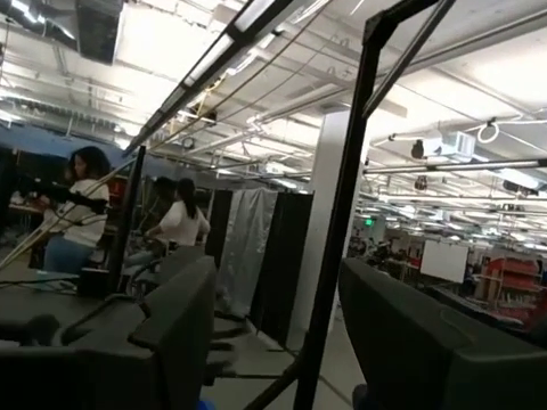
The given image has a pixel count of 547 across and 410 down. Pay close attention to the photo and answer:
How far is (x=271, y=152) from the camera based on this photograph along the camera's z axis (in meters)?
5.287

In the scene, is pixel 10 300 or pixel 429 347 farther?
pixel 10 300

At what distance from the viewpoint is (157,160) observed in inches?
208.97

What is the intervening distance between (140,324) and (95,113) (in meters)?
5.516

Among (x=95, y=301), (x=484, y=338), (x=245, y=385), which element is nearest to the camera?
(x=484, y=338)

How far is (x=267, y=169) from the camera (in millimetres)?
5343

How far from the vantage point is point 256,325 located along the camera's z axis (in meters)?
4.066

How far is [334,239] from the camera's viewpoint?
82.9cm

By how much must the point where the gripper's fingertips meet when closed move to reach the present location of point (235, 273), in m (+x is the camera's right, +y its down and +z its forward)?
(-0.497, 0.858, 4.567)

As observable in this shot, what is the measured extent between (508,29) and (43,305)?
2.863 metres

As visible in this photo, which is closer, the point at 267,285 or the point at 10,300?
the point at 10,300

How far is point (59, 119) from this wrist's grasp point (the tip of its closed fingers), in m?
5.606

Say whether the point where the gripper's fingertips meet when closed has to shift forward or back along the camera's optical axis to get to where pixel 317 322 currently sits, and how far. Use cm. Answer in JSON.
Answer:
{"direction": "forward", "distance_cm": 72.8}

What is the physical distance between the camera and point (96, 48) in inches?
134.74

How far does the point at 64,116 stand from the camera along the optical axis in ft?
15.691

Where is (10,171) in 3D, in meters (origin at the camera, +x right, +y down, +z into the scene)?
(-0.695, -0.089, 0.918)

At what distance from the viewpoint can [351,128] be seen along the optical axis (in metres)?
0.847

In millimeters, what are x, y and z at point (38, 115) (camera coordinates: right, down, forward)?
(-3126, -1190, 4649)

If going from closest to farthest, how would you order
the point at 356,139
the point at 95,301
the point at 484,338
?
the point at 484,338 → the point at 356,139 → the point at 95,301

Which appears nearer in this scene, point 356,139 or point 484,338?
point 484,338

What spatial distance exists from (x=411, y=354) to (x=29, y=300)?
124.8cm

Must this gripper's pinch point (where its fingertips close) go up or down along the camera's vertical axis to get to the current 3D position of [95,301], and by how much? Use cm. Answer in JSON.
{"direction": "down", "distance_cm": 29.7}

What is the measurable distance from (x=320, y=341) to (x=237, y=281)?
383.7 centimetres

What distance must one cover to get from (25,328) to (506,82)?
11.656ft

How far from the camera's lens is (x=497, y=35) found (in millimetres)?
2443

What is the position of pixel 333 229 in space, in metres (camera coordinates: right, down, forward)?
(0.130, 0.054, 0.830)
